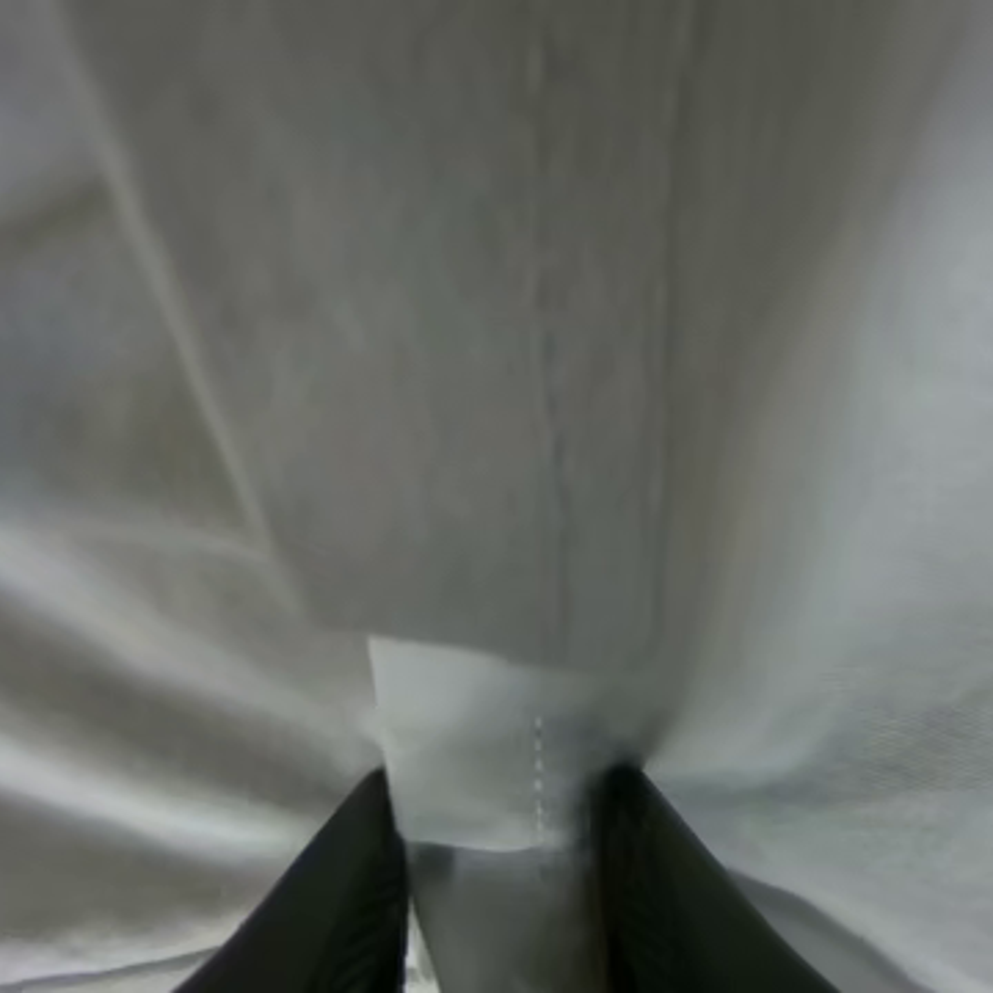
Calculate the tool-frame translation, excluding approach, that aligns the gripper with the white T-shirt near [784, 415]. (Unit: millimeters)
Move the gripper 29 millimeters right and 39 millimeters up.
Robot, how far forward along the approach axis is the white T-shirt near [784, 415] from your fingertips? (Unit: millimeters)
16 millimeters.
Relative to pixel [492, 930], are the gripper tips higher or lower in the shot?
The gripper tips are higher in the shot.
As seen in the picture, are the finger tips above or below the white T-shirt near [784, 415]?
The finger tips appear below the white T-shirt near [784, 415] in the picture.
